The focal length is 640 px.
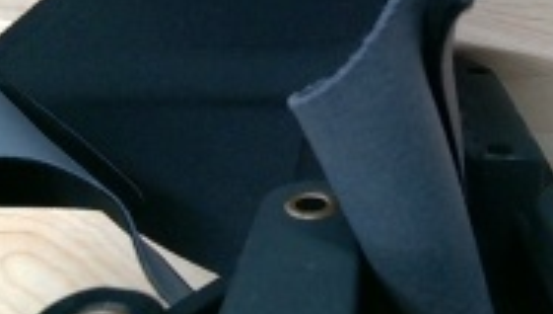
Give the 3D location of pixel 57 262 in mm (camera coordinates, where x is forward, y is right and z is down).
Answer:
(251, -79, 38)

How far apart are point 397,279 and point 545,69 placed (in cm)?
15.4

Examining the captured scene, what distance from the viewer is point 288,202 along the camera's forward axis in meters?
0.081

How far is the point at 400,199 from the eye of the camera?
6.6cm

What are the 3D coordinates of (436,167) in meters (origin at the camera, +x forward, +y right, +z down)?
(0.066, 0.017, 0.001)

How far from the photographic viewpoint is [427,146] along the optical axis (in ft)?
0.216

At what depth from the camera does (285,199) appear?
0.082 meters

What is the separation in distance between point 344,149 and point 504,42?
0.546 ft

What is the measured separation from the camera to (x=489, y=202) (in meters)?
0.078

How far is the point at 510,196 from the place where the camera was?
0.255ft

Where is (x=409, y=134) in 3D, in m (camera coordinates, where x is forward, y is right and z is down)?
(0.065, 0.014, -0.002)

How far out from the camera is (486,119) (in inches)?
3.45

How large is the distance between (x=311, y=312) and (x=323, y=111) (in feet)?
0.063

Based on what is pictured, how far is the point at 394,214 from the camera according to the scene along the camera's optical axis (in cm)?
6.7

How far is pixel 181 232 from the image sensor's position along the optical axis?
18.8 cm

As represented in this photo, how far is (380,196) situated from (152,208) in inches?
5.22
